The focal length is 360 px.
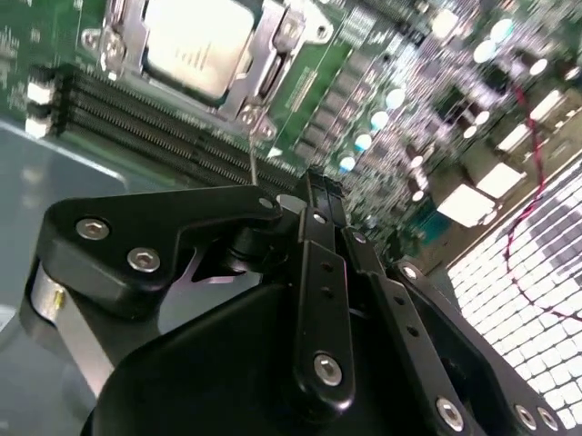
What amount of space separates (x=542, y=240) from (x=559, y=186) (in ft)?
0.08

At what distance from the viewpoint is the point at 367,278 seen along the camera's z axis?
0.10m

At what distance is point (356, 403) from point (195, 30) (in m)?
0.16

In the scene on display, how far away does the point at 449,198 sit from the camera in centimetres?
17.6

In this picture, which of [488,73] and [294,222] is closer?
[294,222]

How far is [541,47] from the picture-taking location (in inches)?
6.24

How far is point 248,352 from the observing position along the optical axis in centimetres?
6.7

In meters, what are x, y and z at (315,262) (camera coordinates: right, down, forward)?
(0.006, 0.012, 0.089)

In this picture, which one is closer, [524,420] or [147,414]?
[147,414]

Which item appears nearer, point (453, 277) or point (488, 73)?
point (488, 73)

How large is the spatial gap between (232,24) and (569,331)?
6.98 inches

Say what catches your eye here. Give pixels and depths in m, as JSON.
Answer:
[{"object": "cpu", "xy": [195, 46], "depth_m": 0.161}, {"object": "green board", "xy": [364, 101], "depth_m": 0.178}]

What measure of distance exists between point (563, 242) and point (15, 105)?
272 millimetres

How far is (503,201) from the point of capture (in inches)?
6.87

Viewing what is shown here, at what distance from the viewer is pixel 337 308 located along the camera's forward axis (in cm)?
7.8

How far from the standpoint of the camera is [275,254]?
110 millimetres

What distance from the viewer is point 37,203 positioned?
172 millimetres

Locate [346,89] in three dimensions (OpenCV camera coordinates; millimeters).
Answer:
(27, -60, 169)
